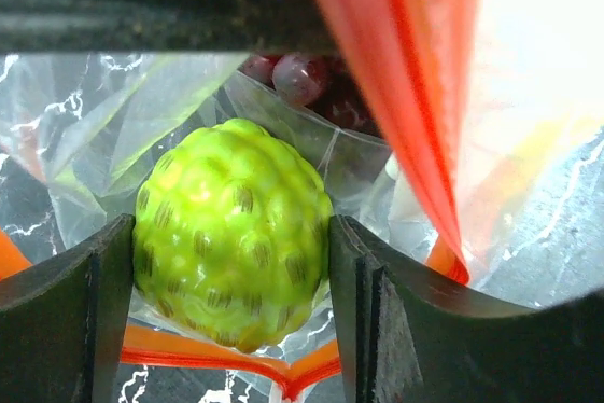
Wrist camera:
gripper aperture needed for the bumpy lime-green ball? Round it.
Roughly 6 cm.
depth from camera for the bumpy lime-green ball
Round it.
I'd say 12 cm.
